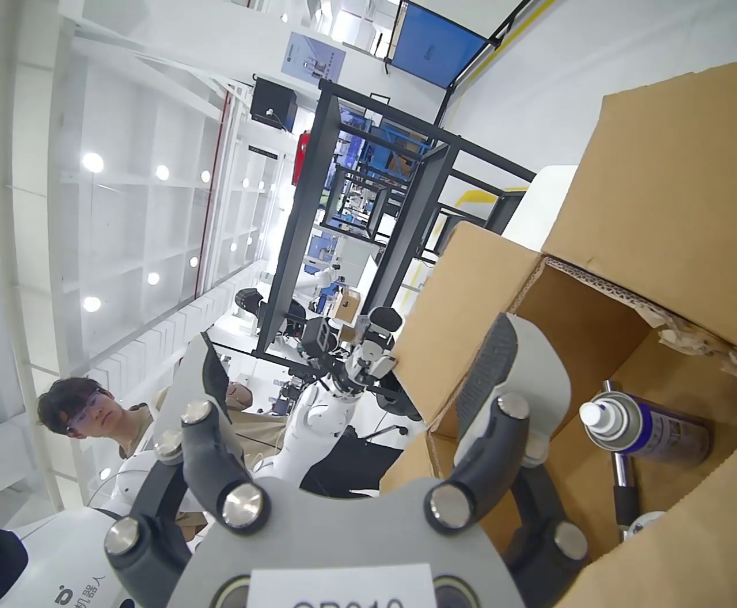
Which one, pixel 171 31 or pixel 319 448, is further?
pixel 171 31

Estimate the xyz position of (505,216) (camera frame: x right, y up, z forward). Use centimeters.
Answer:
(50.6, 29.6, 100.8)

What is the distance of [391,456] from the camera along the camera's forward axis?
1053 mm

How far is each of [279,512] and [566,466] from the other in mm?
377

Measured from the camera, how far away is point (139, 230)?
12.921ft

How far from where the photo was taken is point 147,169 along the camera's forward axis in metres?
3.770

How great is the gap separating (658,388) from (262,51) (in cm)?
341.8

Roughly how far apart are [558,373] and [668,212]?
13.8 centimetres

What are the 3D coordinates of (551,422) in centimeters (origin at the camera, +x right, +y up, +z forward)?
(4.9, -3.3, 7.3)

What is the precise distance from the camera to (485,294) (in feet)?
0.938

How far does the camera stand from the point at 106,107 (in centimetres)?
295.1

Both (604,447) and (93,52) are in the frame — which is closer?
(604,447)

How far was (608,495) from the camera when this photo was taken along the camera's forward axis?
25.5 cm

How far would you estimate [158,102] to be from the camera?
3.567m

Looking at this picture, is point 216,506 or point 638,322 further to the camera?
point 638,322

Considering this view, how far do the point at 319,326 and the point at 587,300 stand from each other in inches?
14.08

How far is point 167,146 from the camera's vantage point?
3.940 metres
